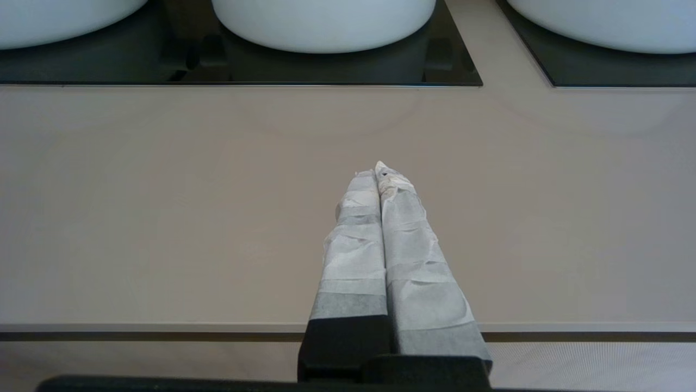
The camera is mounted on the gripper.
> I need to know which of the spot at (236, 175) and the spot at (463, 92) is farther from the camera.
the spot at (463, 92)
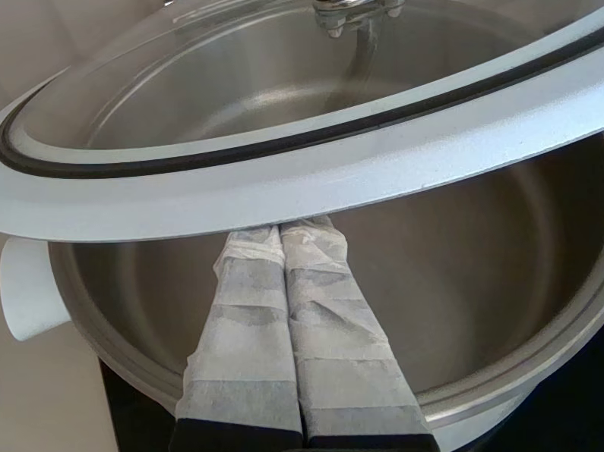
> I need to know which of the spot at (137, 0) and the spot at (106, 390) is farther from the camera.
the spot at (137, 0)
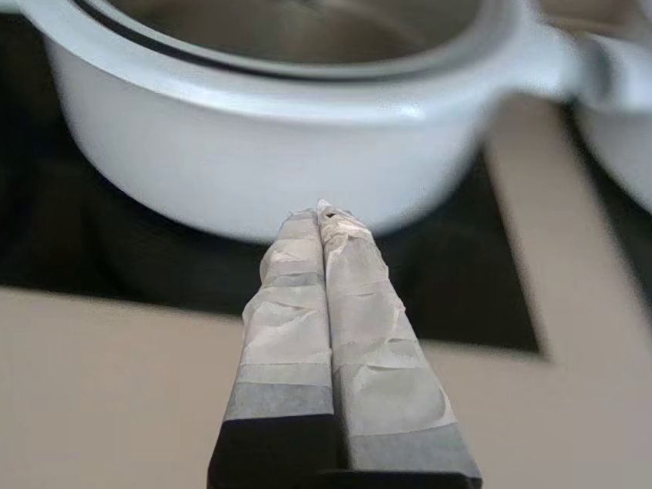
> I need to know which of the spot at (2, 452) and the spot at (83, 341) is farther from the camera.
the spot at (83, 341)
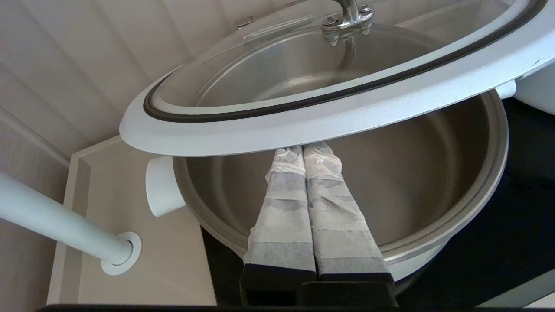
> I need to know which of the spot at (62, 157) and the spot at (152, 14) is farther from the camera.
the spot at (62, 157)
